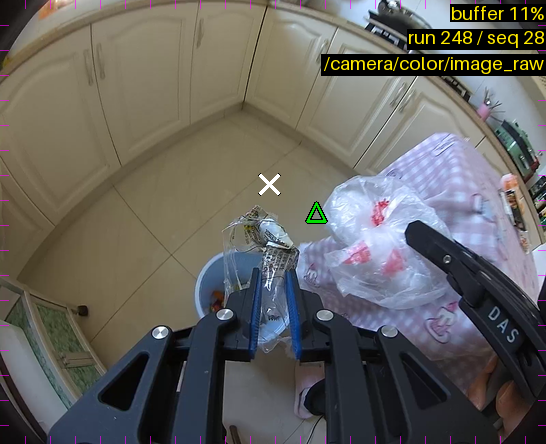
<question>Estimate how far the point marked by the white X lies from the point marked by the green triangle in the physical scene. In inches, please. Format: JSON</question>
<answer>{"value_in": 10.5}</answer>
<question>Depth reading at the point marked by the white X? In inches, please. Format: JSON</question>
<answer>{"value_in": 40.0}</answer>
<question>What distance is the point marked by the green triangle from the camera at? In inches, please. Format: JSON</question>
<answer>{"value_in": 39.6}</answer>
